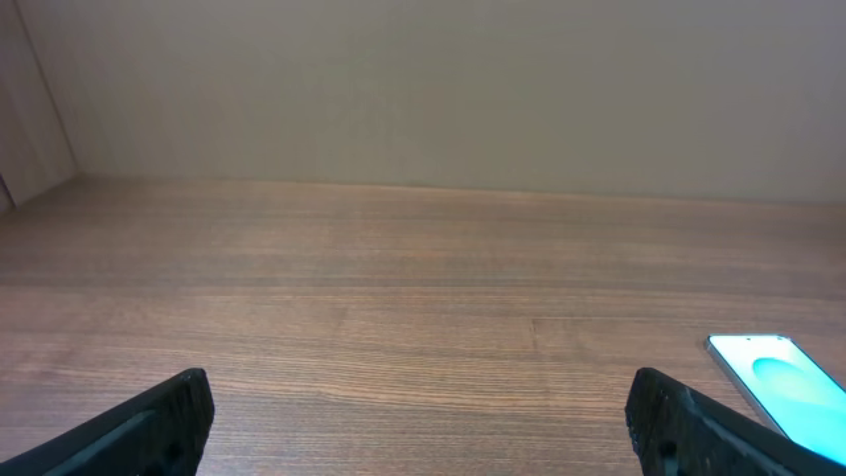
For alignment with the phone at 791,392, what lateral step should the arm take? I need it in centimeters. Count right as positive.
+26.4
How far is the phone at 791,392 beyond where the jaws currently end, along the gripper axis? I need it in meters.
0.155
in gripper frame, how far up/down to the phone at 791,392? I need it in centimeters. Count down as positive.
+16.0
